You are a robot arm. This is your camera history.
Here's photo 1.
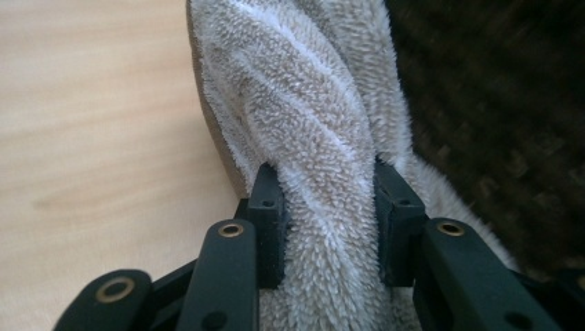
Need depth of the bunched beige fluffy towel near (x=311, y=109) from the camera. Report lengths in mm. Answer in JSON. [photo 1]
{"estimate_mm": 84}

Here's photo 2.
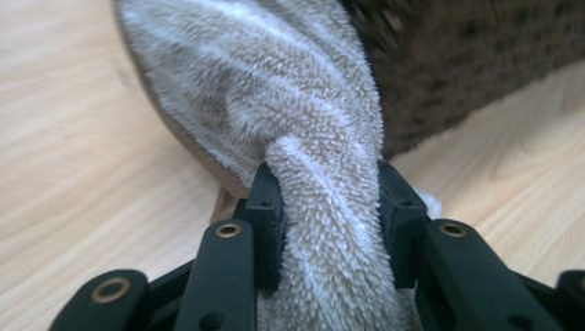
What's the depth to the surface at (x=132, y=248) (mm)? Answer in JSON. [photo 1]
{"estimate_mm": 132}

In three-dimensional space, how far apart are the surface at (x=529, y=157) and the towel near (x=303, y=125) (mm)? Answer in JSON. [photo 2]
{"estimate_mm": 160}

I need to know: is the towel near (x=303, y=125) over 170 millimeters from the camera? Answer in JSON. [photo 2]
{"estimate": false}

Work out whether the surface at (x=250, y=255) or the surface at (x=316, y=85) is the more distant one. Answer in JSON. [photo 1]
{"estimate": "surface at (x=316, y=85)"}

